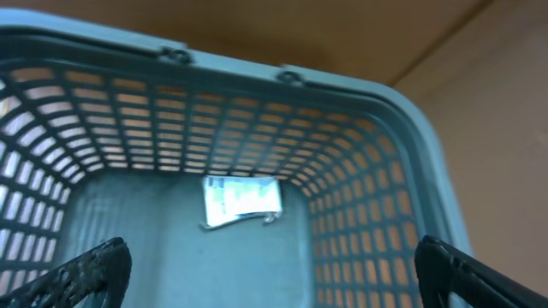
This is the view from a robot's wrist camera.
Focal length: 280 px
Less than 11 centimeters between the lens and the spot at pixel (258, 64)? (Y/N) N.
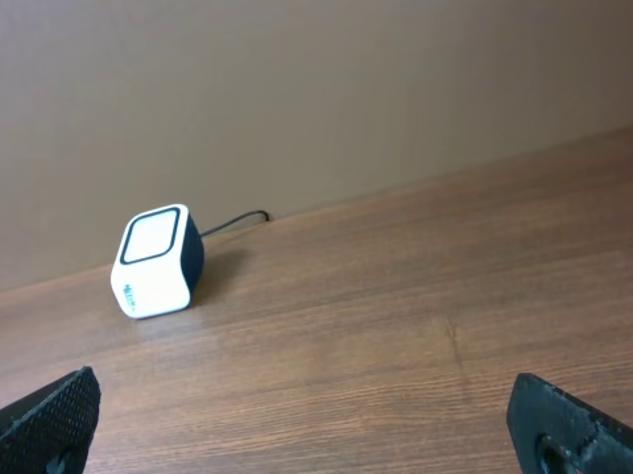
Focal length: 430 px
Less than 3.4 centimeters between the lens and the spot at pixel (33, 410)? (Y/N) N.
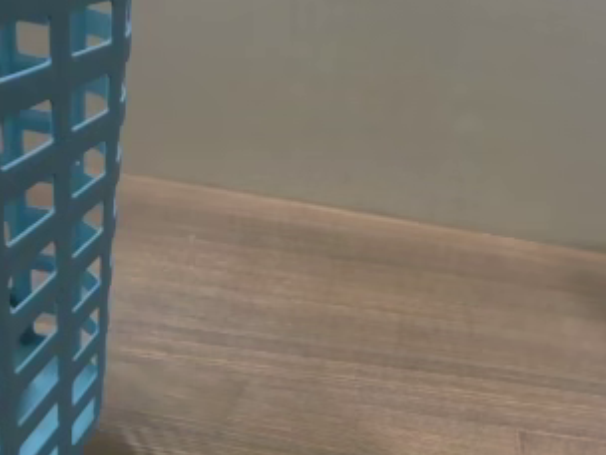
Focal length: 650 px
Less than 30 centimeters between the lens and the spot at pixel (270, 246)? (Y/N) N.
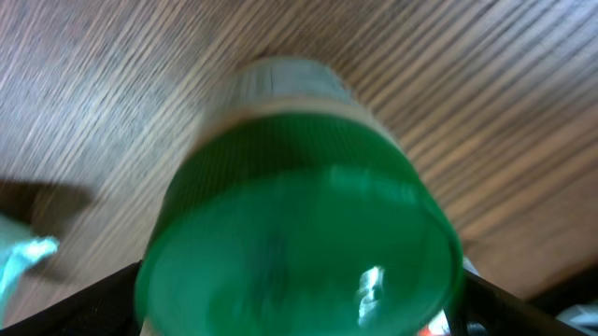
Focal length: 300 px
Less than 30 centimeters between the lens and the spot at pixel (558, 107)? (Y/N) Y.
